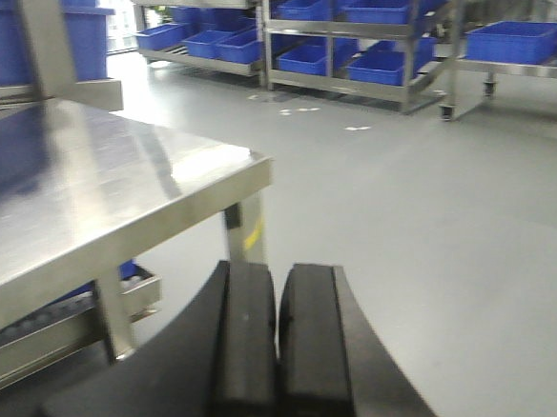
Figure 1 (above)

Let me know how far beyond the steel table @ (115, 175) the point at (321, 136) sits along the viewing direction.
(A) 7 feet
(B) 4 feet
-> A
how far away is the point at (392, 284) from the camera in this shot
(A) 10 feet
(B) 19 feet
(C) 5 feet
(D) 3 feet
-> C
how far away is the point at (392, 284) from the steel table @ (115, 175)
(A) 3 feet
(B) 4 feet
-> B
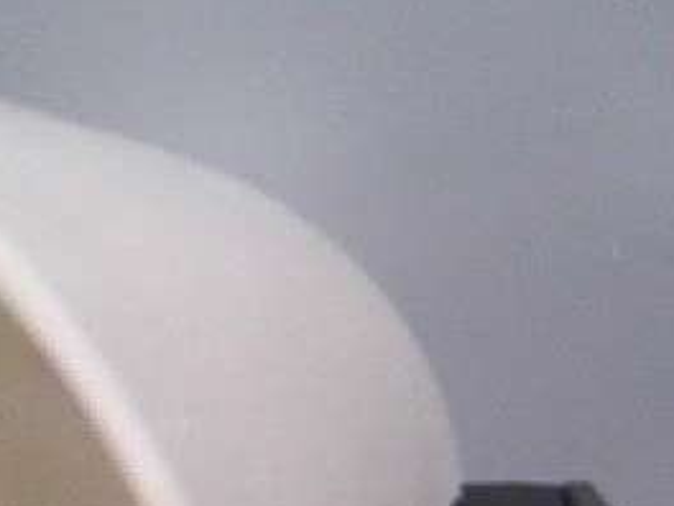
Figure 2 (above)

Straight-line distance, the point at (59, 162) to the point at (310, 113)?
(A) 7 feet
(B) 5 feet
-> B
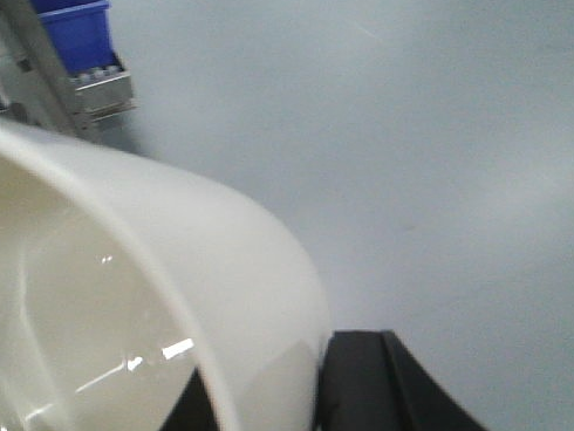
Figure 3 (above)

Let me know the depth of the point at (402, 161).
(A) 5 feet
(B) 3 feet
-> A
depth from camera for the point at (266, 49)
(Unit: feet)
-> 5 feet
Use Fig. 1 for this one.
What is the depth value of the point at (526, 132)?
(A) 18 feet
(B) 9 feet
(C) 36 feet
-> B
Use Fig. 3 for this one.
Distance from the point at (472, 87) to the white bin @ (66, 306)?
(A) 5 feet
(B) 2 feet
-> A
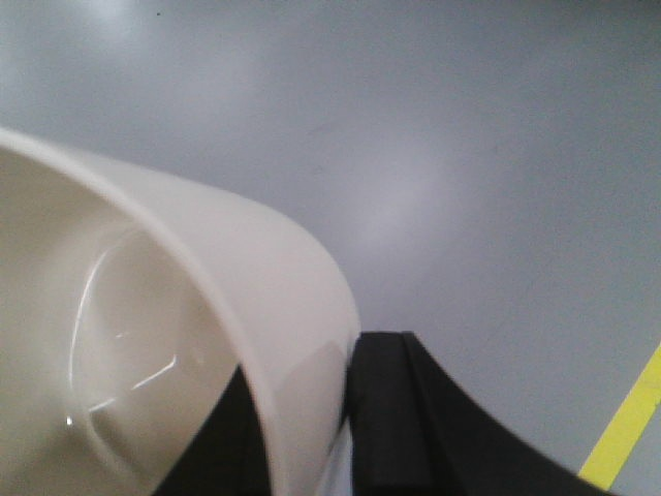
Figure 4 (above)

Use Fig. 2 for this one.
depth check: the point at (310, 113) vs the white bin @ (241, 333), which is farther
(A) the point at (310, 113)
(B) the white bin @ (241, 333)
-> A
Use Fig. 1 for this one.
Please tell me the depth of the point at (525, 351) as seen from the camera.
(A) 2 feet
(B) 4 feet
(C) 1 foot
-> B
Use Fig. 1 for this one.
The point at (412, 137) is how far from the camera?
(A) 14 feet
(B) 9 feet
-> B
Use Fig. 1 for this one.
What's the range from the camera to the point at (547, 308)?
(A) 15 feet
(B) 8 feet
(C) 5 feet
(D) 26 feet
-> C
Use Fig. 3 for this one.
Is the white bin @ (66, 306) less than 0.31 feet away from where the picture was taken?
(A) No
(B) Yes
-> A
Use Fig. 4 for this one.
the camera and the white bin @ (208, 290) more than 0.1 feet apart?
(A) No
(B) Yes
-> B
